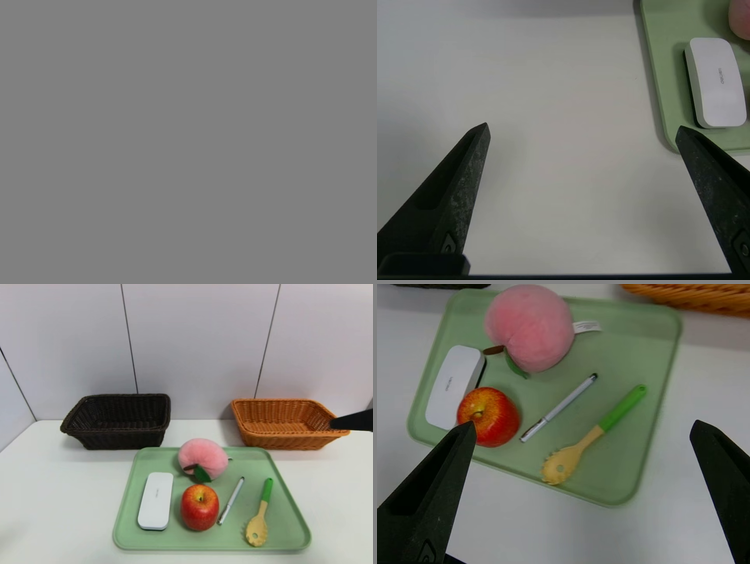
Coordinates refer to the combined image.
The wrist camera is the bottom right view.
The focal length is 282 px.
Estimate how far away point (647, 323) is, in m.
0.38
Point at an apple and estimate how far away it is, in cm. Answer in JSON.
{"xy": [489, 416], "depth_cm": 34.9}
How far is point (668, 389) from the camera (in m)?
0.36
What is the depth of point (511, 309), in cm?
34.0
